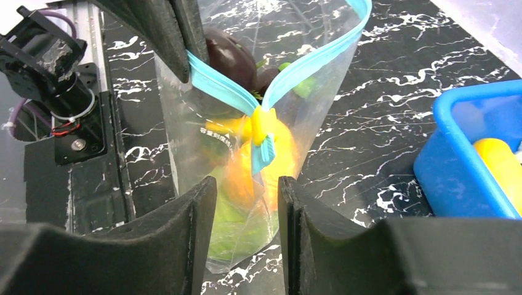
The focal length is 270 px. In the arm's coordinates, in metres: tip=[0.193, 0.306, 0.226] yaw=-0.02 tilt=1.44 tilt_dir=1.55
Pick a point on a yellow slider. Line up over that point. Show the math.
Yellow slider: pixel (501, 161)
Spot straight below the gripper: (246, 180)
Gap right in the image ≈ 0.318 m
Gap up in the image ≈ 0.099 m
Image right, in the arm's axes = (cos(yaw), sin(yaw)) = (cos(-0.02), sin(-0.02)) = (1.000, -0.020)
Image up, in the arm's axes = (-sin(yaw), cos(yaw)) = (0.020, 1.000)
Move = gap right × image right + gap up × image up = 0.318 × (1.000, -0.020) + 0.099 × (0.020, 1.000) = (0.320, 0.093) m
New position = tip + move = (0.193, 0.306) + (0.320, 0.093) = (0.513, 0.399) m
Distance to move = √(0.320² + 0.093²) = 0.333 m
Lined up to begin with (within 0.02 m)? 0.333 ≥ 0.02, so no
